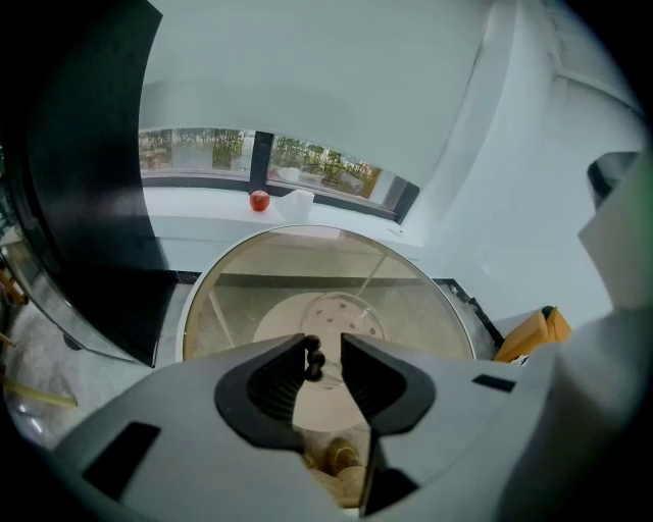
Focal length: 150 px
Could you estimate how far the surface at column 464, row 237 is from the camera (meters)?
Roughly 0.907 m.
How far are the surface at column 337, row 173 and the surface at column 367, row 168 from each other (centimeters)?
Straight line: 21.0 cm.
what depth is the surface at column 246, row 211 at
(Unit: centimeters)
Roughly 53.7 cm.
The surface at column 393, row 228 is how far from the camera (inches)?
That's 35.1 in.
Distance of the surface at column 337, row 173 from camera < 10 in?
no
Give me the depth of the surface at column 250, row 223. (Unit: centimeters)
It's about 50.2 cm away.
